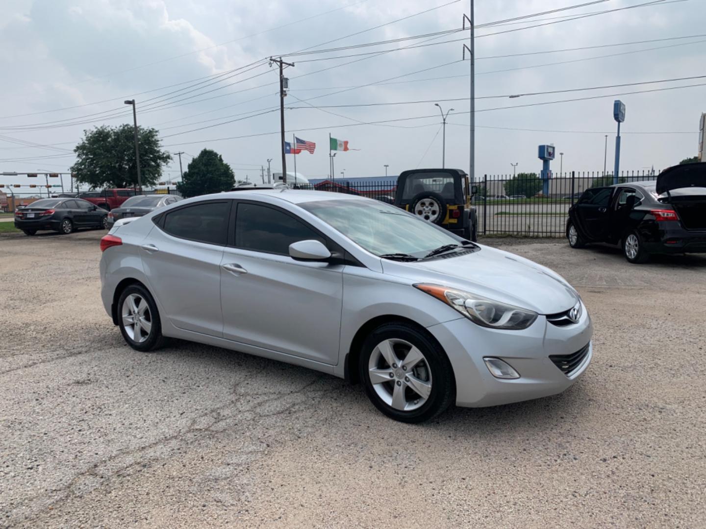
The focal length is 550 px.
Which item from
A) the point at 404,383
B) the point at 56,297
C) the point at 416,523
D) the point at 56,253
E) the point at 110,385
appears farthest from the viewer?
the point at 56,253

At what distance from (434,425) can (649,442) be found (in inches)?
49.8

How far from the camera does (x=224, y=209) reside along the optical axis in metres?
4.62

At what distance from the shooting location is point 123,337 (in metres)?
5.41

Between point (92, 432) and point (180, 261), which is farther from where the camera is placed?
point (180, 261)

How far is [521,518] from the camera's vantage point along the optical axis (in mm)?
2545

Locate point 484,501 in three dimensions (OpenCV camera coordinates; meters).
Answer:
(0.65, 1.17, 2.70)

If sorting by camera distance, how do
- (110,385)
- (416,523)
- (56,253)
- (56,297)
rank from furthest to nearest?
1. (56,253)
2. (56,297)
3. (110,385)
4. (416,523)

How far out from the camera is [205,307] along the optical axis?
451 cm

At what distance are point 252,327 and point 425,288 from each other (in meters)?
1.51

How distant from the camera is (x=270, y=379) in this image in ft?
14.4

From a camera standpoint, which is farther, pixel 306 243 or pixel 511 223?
pixel 511 223

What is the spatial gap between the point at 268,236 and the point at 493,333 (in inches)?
75.8

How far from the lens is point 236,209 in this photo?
4539mm

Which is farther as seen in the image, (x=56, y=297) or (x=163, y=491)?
(x=56, y=297)

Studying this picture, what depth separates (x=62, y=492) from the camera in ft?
9.25

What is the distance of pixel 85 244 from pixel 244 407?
14.6m

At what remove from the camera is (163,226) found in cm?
502

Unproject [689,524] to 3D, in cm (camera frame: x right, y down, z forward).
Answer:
(153, 118, 247)

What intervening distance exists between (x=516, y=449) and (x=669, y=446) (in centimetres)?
89

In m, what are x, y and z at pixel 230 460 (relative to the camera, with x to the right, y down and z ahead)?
(-0.70, 1.12, 3.12)

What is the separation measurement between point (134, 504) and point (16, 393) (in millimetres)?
2122

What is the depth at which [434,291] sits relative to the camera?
338 centimetres
